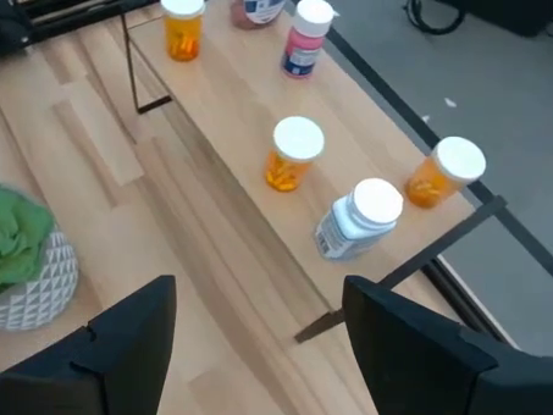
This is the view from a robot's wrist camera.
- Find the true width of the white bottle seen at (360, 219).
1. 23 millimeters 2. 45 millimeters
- 2.
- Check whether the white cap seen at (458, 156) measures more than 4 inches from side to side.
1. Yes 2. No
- 2.
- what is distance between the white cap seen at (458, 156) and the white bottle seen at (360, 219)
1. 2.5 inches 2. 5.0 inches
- 2.
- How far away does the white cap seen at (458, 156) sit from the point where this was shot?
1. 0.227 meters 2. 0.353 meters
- 2.
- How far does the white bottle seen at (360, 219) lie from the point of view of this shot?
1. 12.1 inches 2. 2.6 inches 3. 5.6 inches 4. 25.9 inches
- 1.
